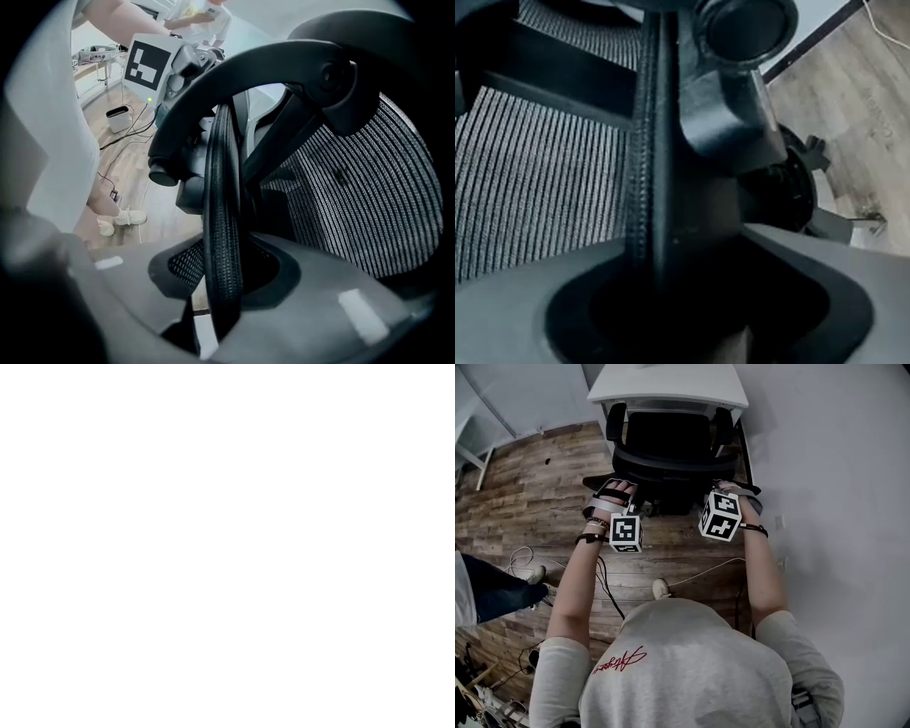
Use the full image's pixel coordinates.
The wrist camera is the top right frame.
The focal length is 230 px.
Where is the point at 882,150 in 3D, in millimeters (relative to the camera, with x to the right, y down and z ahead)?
(768, -77, 743)

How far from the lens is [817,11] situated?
0.767 metres

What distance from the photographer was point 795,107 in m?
1.088

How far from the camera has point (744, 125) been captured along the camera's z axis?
0.072m

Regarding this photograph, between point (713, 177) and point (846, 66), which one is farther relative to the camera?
point (846, 66)

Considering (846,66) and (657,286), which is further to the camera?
(846,66)

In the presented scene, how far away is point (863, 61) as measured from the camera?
30.03 inches

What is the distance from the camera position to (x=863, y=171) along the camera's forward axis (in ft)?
2.664

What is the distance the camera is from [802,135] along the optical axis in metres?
1.056

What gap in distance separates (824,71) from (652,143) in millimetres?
1201

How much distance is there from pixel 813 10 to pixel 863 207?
86.4 centimetres

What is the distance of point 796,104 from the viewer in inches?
42.48

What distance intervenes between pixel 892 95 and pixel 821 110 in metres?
0.324

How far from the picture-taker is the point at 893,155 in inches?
27.82

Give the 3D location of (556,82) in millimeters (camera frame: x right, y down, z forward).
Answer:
(-69, -51, 110)

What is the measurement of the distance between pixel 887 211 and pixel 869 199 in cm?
8.3

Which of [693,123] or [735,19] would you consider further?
[693,123]

